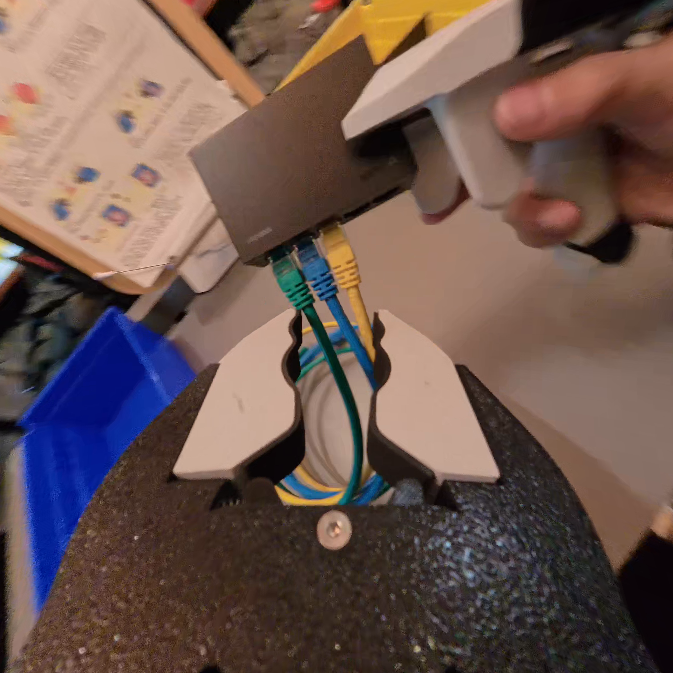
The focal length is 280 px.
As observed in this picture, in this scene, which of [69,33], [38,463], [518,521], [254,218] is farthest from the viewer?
[38,463]

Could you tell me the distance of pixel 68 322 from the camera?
7.985 feet

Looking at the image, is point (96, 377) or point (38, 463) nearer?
point (38, 463)

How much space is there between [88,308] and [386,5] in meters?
2.929

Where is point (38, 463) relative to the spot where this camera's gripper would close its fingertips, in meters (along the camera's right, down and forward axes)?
(-0.389, 0.177, 0.226)

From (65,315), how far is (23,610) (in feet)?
9.579

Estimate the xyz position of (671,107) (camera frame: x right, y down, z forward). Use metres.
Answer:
(0.115, -0.079, 0.097)

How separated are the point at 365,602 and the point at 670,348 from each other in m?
0.305

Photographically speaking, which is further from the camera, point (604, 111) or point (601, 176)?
point (601, 176)

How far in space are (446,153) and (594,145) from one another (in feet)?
0.195

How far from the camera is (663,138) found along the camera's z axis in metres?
0.106

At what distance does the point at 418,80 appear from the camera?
0.091 metres

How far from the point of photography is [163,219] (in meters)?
0.380

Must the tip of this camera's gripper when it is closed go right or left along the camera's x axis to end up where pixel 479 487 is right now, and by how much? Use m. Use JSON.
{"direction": "right", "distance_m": 0.030}

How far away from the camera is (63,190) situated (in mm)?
337

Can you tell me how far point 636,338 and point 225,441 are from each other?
310 millimetres

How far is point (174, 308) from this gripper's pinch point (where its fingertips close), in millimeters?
495

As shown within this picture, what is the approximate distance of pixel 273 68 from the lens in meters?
2.545

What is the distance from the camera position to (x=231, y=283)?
1.598 feet

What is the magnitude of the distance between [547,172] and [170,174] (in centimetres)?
42.5

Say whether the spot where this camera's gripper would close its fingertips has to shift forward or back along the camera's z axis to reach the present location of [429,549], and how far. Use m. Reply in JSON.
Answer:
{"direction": "back", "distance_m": 0.097}

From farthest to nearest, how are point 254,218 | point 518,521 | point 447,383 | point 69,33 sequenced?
point 69,33, point 254,218, point 447,383, point 518,521

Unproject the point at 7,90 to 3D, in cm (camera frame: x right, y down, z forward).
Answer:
(-35.6, -26.7, 30.6)

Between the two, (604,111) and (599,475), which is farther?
(599,475)

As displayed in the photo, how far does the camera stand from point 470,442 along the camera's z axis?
68 millimetres

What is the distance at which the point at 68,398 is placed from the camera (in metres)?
0.435

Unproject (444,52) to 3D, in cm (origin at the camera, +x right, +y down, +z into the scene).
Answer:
(3.3, -8.7, 8.6)
